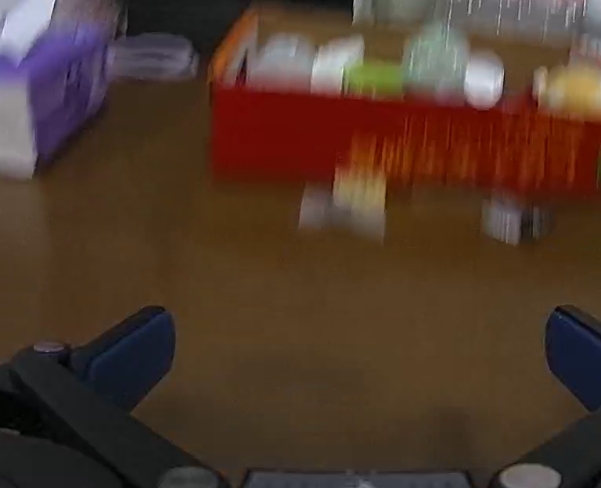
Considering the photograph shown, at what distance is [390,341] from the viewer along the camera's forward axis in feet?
0.860

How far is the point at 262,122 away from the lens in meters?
0.352

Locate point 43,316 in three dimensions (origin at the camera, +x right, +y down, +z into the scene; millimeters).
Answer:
(-123, 37, 259)

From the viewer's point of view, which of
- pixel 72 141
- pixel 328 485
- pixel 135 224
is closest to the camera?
pixel 328 485

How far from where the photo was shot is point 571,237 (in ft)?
1.120

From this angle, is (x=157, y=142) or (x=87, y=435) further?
(x=157, y=142)

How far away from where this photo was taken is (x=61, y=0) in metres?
0.616

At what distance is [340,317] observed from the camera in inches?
10.86

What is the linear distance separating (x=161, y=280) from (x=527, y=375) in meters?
0.180

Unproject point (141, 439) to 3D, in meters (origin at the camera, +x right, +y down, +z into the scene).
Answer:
(-0.022, 0.027, 0.076)

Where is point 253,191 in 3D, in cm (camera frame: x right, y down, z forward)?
(-3.0, -3.3, 37.2)

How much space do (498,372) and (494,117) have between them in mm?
171

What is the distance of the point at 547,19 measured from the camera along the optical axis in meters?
0.653

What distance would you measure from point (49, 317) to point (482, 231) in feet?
0.815

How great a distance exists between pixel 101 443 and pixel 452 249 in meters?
0.279

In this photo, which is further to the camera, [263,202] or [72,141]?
[72,141]

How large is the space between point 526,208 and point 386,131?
0.341 ft

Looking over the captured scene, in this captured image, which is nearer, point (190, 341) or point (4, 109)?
point (190, 341)

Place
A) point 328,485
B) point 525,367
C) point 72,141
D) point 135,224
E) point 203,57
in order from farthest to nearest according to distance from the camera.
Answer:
point 203,57
point 72,141
point 135,224
point 525,367
point 328,485

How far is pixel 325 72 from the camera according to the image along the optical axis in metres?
0.502

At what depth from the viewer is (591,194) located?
37.1 centimetres

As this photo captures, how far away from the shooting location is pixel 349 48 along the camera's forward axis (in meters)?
0.527

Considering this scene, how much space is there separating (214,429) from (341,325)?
8.3 cm
